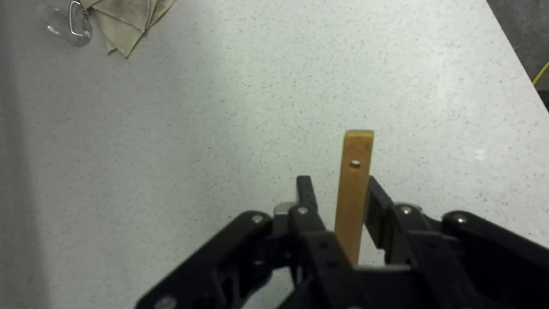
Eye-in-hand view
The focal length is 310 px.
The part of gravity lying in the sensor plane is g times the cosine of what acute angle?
70°.
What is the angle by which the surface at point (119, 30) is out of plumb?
88°.
